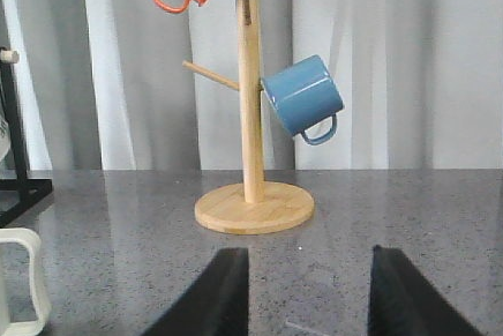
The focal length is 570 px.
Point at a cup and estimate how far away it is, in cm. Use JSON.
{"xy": [302, 92], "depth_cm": 57.8}
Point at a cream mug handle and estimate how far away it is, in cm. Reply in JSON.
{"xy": [28, 239], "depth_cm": 37.3}
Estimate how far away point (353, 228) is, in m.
0.587
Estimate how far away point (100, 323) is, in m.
0.425
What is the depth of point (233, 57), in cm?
72.8
